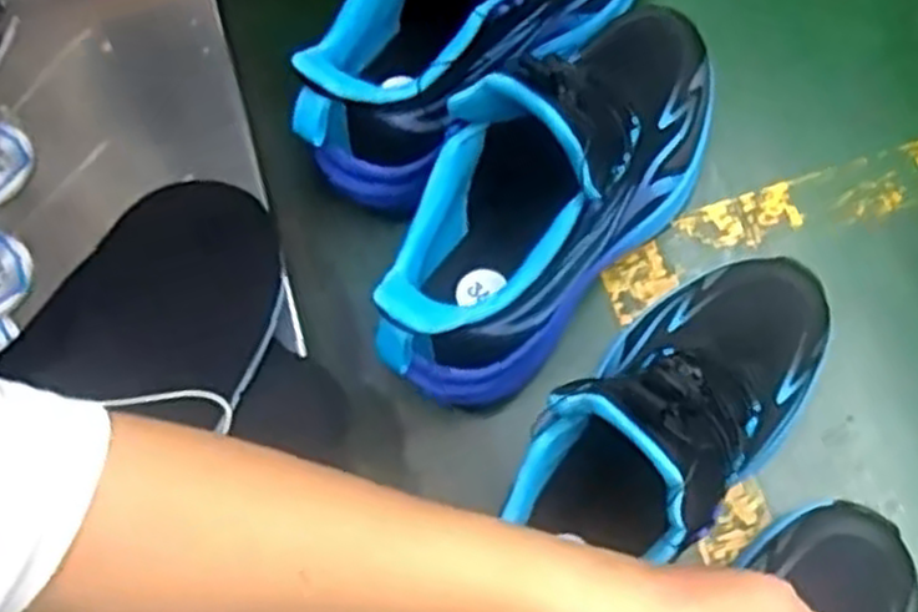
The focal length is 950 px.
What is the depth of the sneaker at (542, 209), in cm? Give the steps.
Edges: (688, 19), (380, 360)
Actual size across the line of sight ≈ 21.4 cm
Apparent size = sqrt((688 - 380)^2 + (360 - 19)^2) = 460 px
Distance = focal length * actual size / apparent size = 950 * 21.4 / 460 = 44.2 cm
